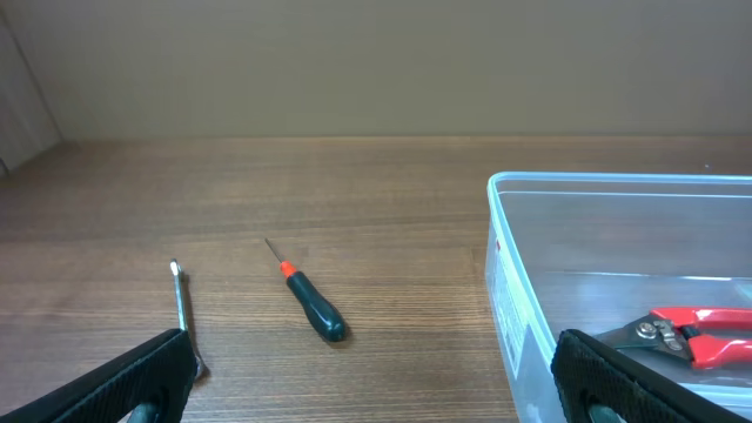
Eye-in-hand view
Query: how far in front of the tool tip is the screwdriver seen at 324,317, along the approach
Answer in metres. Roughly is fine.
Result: 0.16 m
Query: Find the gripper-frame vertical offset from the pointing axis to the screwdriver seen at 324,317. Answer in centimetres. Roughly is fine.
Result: Down by 13 cm
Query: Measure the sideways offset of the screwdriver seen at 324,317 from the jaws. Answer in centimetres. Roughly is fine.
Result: Left by 4 cm
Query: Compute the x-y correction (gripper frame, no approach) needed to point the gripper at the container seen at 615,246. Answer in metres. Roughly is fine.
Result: Right by 0.21 m, down by 0.10 m
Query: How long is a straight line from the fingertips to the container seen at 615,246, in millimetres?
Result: 311 mm
